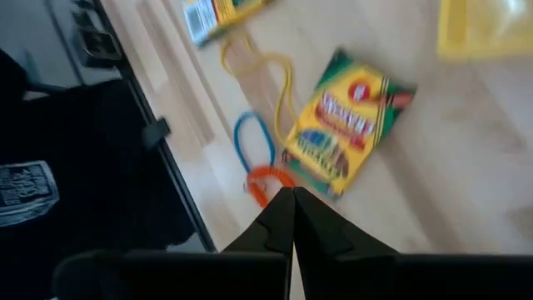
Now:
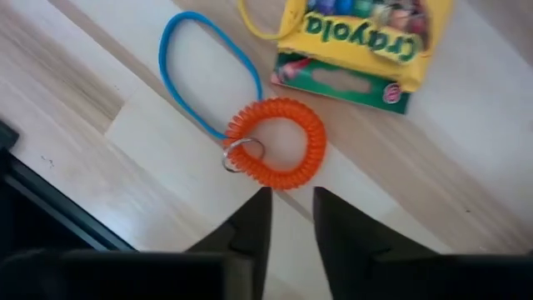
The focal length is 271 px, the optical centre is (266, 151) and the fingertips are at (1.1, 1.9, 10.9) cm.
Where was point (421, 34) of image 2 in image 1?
[343, 169]
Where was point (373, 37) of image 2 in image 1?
[322, 162]
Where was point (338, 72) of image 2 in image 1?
[309, 169]
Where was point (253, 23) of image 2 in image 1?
[278, 129]
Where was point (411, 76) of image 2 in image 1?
[336, 186]
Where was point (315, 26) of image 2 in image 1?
[300, 144]
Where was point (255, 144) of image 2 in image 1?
[262, 184]
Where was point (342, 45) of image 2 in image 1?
[309, 159]
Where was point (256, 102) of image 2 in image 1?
[267, 166]
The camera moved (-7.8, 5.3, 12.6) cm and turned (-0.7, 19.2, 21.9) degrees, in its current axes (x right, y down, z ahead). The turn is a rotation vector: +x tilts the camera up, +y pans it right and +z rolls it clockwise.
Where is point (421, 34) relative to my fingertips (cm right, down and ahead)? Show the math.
Same point in image 1: (343, 169)
Lens distortion: small
With the camera's turn undone = (343, 169) rotated by (0.7, -19.2, -21.9) degrees = (253, 153)
Shift in x = 253 - 421 = -168 px
Pixels from centre = 253 - 266 = -13 px
Depth = (focal length * move right - pixels from centre * move ahead) / shift = (271 * (-7.8) - (-13) * 12.6) / (-168) = (-2113.8 - (-163.8)) / (-168) = -1950 / (-168) = 11.6 cm
Right of the camera = (x - centre x) * depth / focal length = (421 - 266) * 11.6 / 271 = 6.6 cm
Down from the camera = (y - centre y) * depth / focal length = (34 - 151) * 11.6 / 271 = -5.0 cm
Offset = (right, down, depth) - fingertips = (6.6, -5.0, 11.6) - (1.1, 1.9, 10.9) = (5.5, -6.9, 0.7) cm
Between the fingers? no
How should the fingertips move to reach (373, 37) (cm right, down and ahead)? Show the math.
Same point in image 1: (322, 162)
Lens distortion: small
With the camera's turn undone = (322, 162) rotated by (0.7, -19.2, -21.9) degrees = (232, 154)
Shift in x = 232 - 373 = -141 px
Pixels from centre = 232 - 266 = -34 px
Depth = (focal length * move right - pixels from centre * move ahead) / shift = (271 * (-7.8) - (-34) * 12.6) / (-141) = (-2113.8 - (-428.4)) / (-141) = -1685.4 / (-141) = 12.0 cm
Right of the camera = (x - centre x) * depth / focal length = (373 - 266) * 12.0 / 271 = 4.7 cm
Down from the camera = (y - centre y) * depth / focal length = (37 - 151) * 12.0 / 271 = -5.0 cm
Offset = (right, down, depth) - fingertips = (4.7, -5.0, 12.0) - (1.1, 1.9, 10.9) = (3.6, -6.9, 1.1) cm
Between the fingers? no
